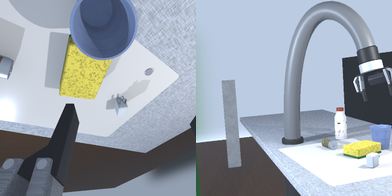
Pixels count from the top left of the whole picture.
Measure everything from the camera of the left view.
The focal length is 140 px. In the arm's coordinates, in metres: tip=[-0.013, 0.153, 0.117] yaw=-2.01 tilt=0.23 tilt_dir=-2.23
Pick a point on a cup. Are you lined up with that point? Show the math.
Cup: pixel (103, 27)
Where the gripper would land: (101, 25)
Offset right in the image ≈ 0.003 m
Offset up in the image ≈ -0.001 m
Image right, in the arm's axes = (cos(yaw), sin(yaw)) = (cos(-2.01), sin(-2.01)) = (-0.425, -0.905)
Image up, in the arm's axes = (-sin(yaw), cos(yaw)) = (0.905, -0.425)
Move = offset right * image right + offset up * image up = 0.003 * (-0.425, -0.905) + (-0.001) * (0.905, -0.425) = (-0.002, -0.002) m
New position = tip + move = (-0.013, 0.153) + (-0.002, -0.002) = (-0.015, 0.151) m
Distance to move = sqrt((-0.002)^2 + (-0.002)^2) = 0.003 m
Lined up (within 0.02 m)? 0.003 < 0.02, so yes
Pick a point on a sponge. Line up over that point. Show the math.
Sponge: pixel (81, 73)
Where the gripper would land: (101, 25)
Offset right in the image ≈ -0.044 m
Offset up in the image ≈ -0.067 m
Image right, in the arm's axes = (cos(yaw), sin(yaw)) = (cos(-2.01), sin(-2.01)) = (-0.425, -0.905)
Image up, in the arm's axes = (-sin(yaw), cos(yaw)) = (0.905, -0.425)
Move = offset right * image right + offset up * image up = -0.044 * (-0.425, -0.905) + (-0.067) * (0.905, -0.425) = (-0.042, 0.068) m
New position = tip + move = (-0.013, 0.153) + (-0.042, 0.068) = (-0.055, 0.221) m
Distance to move = sqrt((-0.042)^2 + 0.068^2) = 0.080 m
Already lined up (within 0.02 m)? 0.080 >= 0.02, so no
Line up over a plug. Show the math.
Plug: pixel (121, 106)
Where the gripper would land: (101, 25)
Offset right in the image ≈ 0.034 m
Offset up in the image ≈ -0.181 m
Image right, in the arm's axes = (cos(yaw), sin(yaw)) = (cos(-2.01), sin(-2.01)) = (-0.425, -0.905)
Image up, in the arm's axes = (-sin(yaw), cos(yaw)) = (0.905, -0.425)
Move = offset right * image right + offset up * image up = 0.034 * (-0.425, -0.905) + (-0.181) * (0.905, -0.425) = (-0.178, 0.046) m
New position = tip + move = (-0.013, 0.153) + (-0.178, 0.046) = (-0.191, 0.199) m
Distance to move = sqrt((-0.178)^2 + 0.046^2) = 0.184 m
Already lined up (within 0.02 m)? 0.184 >= 0.02, so no
